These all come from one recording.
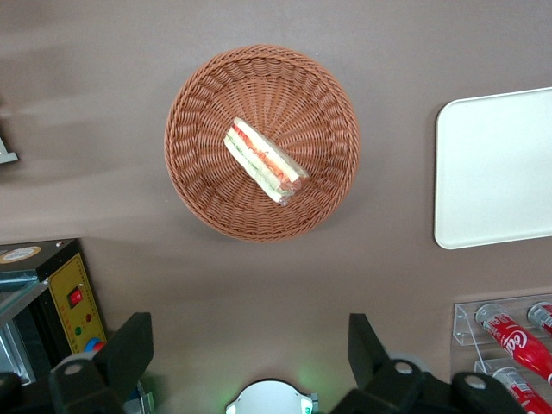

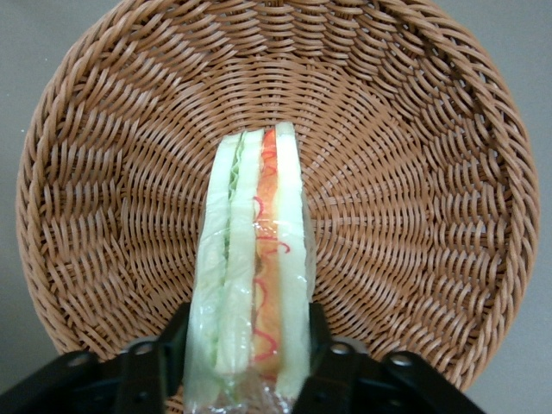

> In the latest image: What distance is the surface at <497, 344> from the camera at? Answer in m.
Somewhere near 0.188 m.
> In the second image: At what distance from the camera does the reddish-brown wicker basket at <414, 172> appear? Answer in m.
Approximately 0.220 m.
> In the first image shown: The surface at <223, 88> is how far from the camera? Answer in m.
Roughly 0.512 m.
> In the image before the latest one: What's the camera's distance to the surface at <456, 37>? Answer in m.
The camera is 0.512 m from the surface at <456, 37>.
